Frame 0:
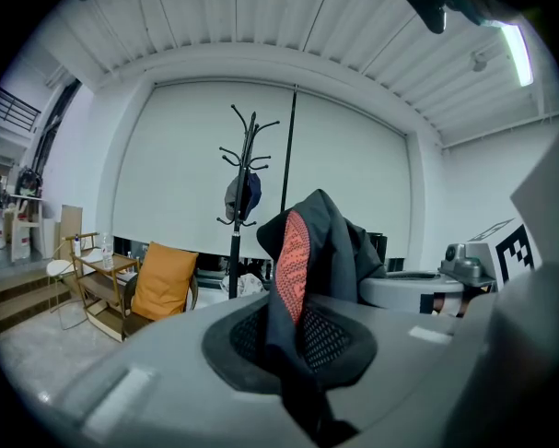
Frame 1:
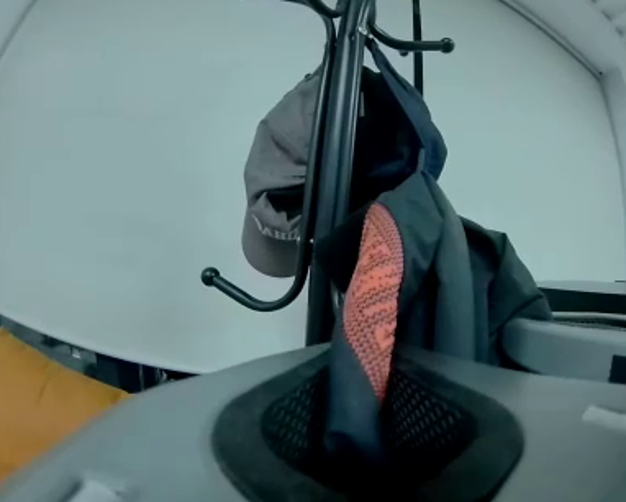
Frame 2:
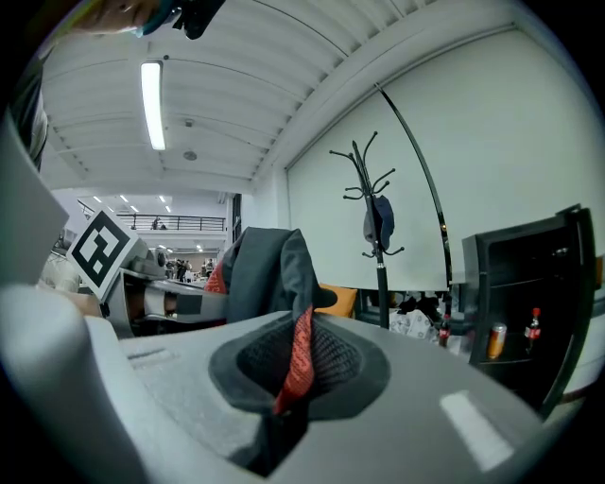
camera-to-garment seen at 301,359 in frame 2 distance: 8cm.
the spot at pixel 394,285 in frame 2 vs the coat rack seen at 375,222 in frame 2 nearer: The coat rack seen at 375,222 in frame 2.
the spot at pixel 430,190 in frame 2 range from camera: 72cm.
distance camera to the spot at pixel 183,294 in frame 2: 10cm.
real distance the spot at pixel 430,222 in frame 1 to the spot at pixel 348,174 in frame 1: 13cm.
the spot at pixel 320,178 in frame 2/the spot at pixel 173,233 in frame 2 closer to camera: The spot at pixel 320,178 in frame 2.
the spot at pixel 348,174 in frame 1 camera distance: 22cm.
